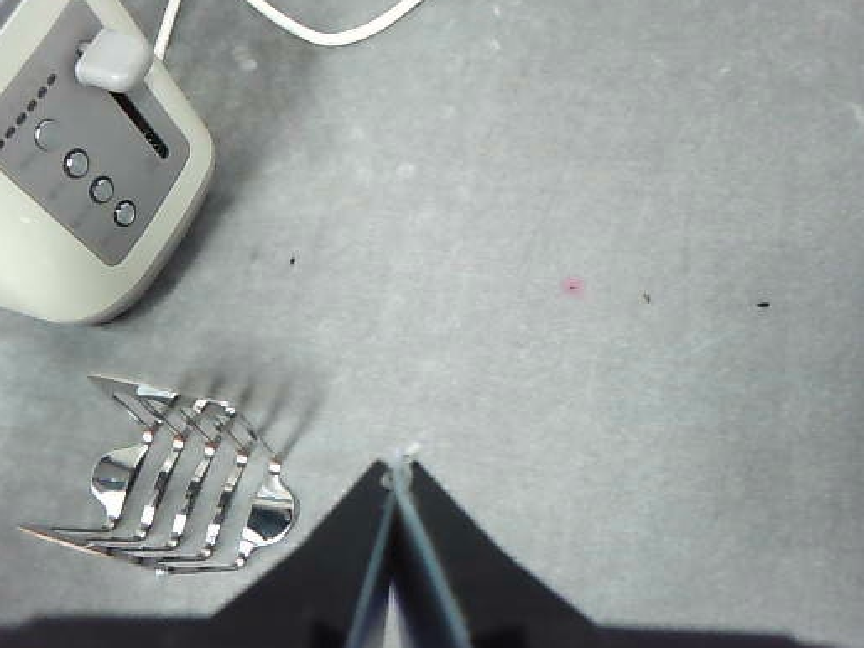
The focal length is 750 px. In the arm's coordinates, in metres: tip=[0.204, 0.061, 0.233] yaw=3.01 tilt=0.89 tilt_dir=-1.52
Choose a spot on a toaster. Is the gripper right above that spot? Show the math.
Toaster: pixel (36, 155)
Spot straight below the gripper: (517, 633)
Gap right in the picture ≈ -0.188 m
Gap up in the picture ≈ 0.184 m
Picture right, in the arm's axes = (cos(yaw), sin(yaw)) = (cos(3.01), sin(3.01)) = (-0.991, 0.131)
Picture up, in the arm's axes = (-sin(yaw), cos(yaw)) = (-0.131, -0.991)
Move = gap right × picture right + gap up × picture up = -0.188 × (-0.991, 0.131) + 0.184 × (-0.131, -0.991) = (0.162, -0.207) m
Target = tip + move = (0.204, 0.061) + (0.162, -0.207) = (0.366, -0.146) m
Length of the move = √(0.162² + (-0.207)²) = 0.263 m
Lined up (within 0.02 m)? 0.263 ≥ 0.02, so no
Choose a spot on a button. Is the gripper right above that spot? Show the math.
Button: pixel (103, 187)
Spot straight below the gripper: (517, 633)
Gap right in the picture ≈ -0.182 m
Gap up in the picture ≈ 0.197 m
Picture right, in the arm's axes = (cos(yaw), sin(yaw)) = (cos(3.01), sin(3.01)) = (-0.991, 0.131)
Picture up, in the arm's axes = (-sin(yaw), cos(yaw)) = (-0.131, -0.991)
Move = gap right × picture right + gap up × picture up = -0.182 × (-0.991, 0.131) + 0.197 × (-0.131, -0.991) = (0.155, -0.219) m
Target = tip + move = (0.204, 0.061) + (0.155, -0.219) = (0.359, -0.158) m
Length of the move = √(0.155² + (-0.219)²) = 0.268 m
Lined up (within 0.02 m)? 0.268 ≥ 0.02, so no
